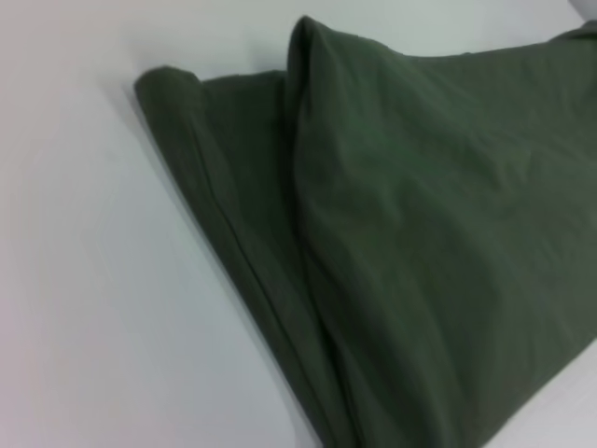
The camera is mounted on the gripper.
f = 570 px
Guess how far the surface at x=377, y=28 is from the lens. Give it in centimeters. Reply in plain English.
Somewhere near 43.5 centimetres.
Guess how far the surface at x=287, y=92 is from the lens. Give it in centimeters. Reply in plain English.
Somewhere near 32.3 centimetres.
Guess how far the surface at x=187, y=31 is from the lens. Give it in centimeters. Reply in plain English.
Somewhere near 30.6 centimetres.
Guess how far the surface at x=268, y=15 is from the lens. Give it in centimeters. Reply in plain English.
Somewhere near 35.8 centimetres.
